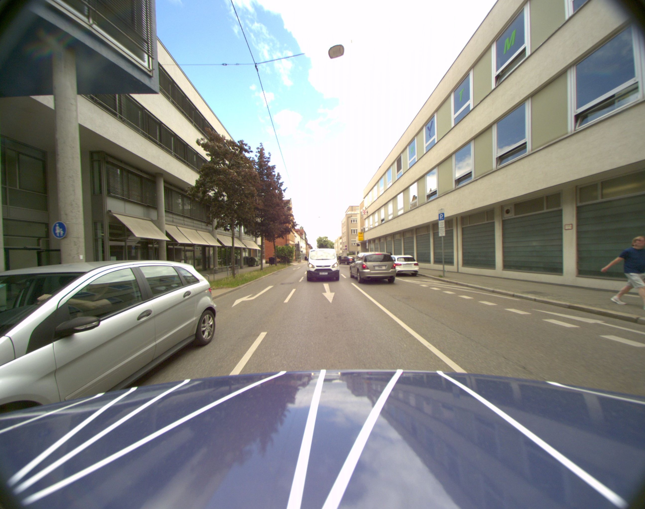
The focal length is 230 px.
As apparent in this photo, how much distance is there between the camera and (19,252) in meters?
10.0

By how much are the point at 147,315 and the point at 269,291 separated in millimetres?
8169

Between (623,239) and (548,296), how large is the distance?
2.83 meters

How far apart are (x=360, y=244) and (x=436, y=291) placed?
4716 centimetres

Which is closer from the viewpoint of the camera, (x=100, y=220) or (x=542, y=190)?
(x=542, y=190)

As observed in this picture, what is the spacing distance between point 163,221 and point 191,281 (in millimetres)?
13043

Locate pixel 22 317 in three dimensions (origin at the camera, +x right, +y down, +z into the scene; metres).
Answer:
(-3.76, 0.75, 2.82)

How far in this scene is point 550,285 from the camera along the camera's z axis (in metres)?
9.49

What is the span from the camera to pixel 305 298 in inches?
349

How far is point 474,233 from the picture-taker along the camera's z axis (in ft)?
46.7

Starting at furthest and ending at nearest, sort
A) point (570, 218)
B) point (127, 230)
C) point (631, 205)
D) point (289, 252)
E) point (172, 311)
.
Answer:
1. point (289, 252)
2. point (127, 230)
3. point (570, 218)
4. point (631, 205)
5. point (172, 311)

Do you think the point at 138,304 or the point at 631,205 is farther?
the point at 631,205

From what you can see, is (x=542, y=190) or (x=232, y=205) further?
(x=232, y=205)

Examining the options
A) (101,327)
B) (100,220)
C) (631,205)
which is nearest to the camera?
(101,327)

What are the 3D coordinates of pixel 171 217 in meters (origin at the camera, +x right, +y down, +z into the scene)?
(-10.93, -2.83, 16.26)

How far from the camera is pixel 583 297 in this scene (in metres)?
7.19

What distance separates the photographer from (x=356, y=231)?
2231 inches

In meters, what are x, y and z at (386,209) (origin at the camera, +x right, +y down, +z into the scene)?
(8.19, -6.16, 29.63)

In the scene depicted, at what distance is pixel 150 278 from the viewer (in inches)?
130

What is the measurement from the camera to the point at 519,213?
10.9 metres

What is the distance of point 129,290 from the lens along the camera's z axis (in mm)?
2801

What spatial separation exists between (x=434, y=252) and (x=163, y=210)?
2021 centimetres

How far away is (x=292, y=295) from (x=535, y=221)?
37.0ft
